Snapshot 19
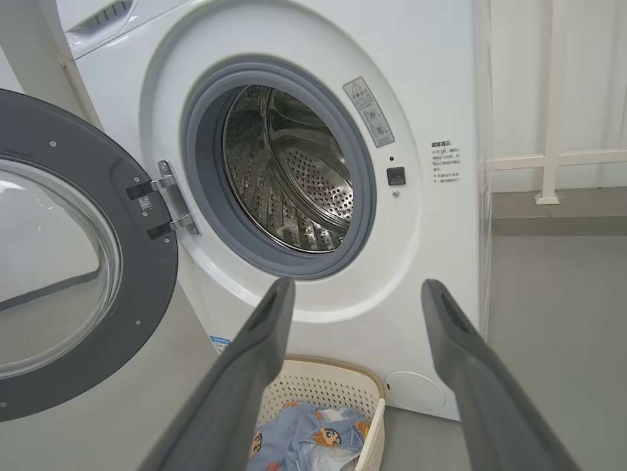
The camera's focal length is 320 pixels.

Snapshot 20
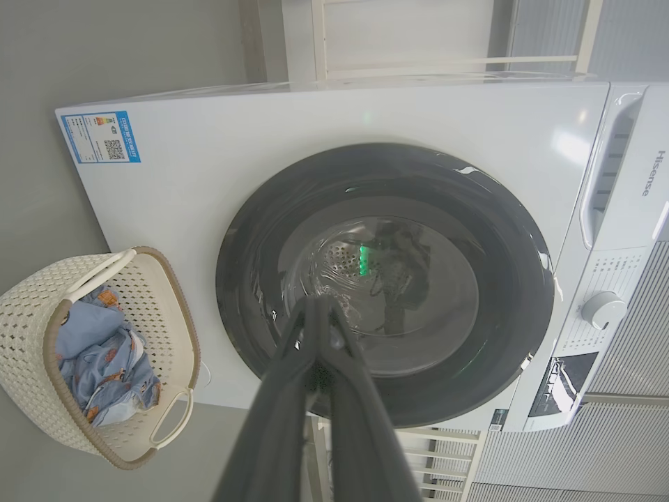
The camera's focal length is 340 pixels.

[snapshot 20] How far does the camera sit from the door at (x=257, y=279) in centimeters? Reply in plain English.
Close to 50.6 cm.

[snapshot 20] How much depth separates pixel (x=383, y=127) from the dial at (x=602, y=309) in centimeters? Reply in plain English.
Estimated 7.1 cm.

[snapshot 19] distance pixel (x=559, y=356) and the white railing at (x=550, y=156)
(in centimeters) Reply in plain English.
Around 69.3 cm, point to point.

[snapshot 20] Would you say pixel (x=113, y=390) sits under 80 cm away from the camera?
yes

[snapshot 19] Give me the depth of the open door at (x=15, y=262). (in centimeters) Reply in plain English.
Approximately 45.4 cm.

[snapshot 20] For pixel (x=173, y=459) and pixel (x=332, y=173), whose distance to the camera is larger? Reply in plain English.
That's pixel (x=173, y=459).

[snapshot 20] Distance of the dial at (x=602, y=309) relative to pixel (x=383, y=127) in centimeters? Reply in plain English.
I get 38.5 cm.

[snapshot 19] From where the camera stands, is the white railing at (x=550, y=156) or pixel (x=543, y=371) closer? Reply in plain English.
Going with pixel (x=543, y=371).

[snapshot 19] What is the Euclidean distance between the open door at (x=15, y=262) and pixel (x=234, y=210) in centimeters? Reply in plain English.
Approximately 30.3 cm.

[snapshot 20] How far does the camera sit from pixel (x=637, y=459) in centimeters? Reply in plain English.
About 159.5 cm.

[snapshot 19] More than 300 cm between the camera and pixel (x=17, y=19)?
no

